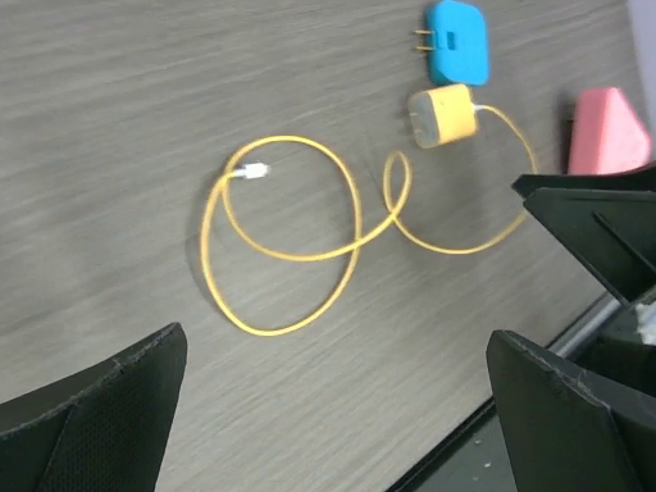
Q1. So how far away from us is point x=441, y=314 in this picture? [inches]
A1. around 16.2 in

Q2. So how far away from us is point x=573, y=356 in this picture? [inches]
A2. around 19.9 in

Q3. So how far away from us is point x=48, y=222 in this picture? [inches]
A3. around 10.4 in

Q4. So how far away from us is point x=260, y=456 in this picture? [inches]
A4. around 12.7 in

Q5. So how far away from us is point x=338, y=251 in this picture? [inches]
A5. around 13.1 in

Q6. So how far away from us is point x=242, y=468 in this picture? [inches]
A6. around 12.4 in

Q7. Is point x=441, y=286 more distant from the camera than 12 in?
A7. yes

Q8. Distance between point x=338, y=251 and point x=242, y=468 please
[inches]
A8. around 6.0 in

